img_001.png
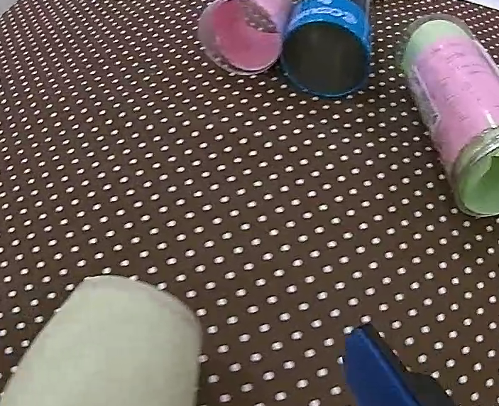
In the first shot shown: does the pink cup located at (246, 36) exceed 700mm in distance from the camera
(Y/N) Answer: N.
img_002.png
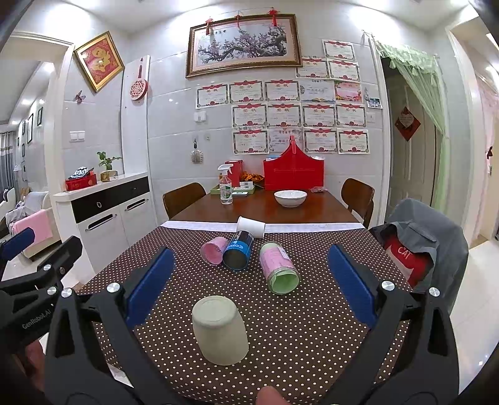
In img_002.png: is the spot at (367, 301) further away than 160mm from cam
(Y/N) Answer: N.
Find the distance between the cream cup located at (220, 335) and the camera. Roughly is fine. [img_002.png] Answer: Relative to the camera, the cream cup located at (220, 335) sits at a depth of 189mm.
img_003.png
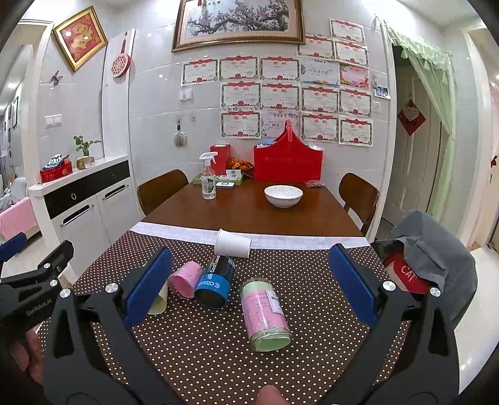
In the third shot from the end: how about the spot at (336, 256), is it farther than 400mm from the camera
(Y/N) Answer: N.
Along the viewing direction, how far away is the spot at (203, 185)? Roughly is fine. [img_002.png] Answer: Relative to the camera, the spot at (203, 185) sits at a depth of 1621mm.
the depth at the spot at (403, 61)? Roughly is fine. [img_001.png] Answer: As far as I can tell, the spot at (403, 61) is 305mm from the camera.
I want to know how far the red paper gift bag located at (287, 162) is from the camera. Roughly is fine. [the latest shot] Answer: The camera sees the red paper gift bag located at (287, 162) at a depth of 1127mm.
